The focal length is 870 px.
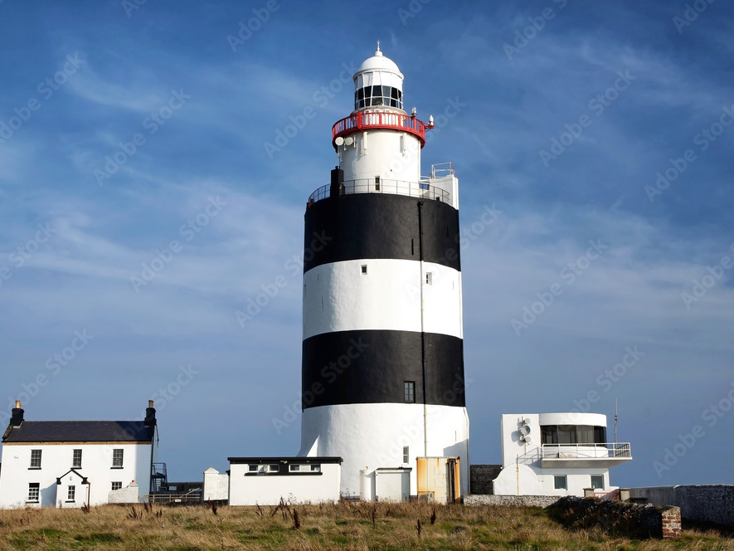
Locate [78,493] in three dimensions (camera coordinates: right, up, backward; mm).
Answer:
(-13257, -10000, -39644)

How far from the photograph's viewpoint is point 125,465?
40.6 m

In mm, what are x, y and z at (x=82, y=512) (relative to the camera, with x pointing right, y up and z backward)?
(-9543, -7943, -28955)

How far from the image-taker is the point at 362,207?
35874mm

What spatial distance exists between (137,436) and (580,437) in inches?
817

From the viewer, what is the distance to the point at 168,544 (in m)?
20.6

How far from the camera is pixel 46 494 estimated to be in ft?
131

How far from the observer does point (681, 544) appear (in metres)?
18.1

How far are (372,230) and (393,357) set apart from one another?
530cm

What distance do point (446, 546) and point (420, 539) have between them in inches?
33.9

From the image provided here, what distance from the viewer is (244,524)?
78.5 feet

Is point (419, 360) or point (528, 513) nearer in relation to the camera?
point (528, 513)

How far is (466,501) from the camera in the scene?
30.9 meters

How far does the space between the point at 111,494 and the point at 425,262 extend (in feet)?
57.2

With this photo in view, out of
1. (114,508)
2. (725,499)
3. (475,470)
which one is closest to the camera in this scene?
(725,499)

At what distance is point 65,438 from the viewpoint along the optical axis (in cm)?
4089

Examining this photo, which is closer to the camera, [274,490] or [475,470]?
[274,490]

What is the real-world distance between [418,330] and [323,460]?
6.44m

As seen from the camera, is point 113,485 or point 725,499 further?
point 113,485

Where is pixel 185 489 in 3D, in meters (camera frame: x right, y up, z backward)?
(-9.07, -10.67, -43.15)

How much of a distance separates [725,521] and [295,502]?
53.4ft

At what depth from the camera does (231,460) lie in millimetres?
32460

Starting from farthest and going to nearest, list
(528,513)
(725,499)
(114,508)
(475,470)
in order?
(475,470)
(114,508)
(528,513)
(725,499)
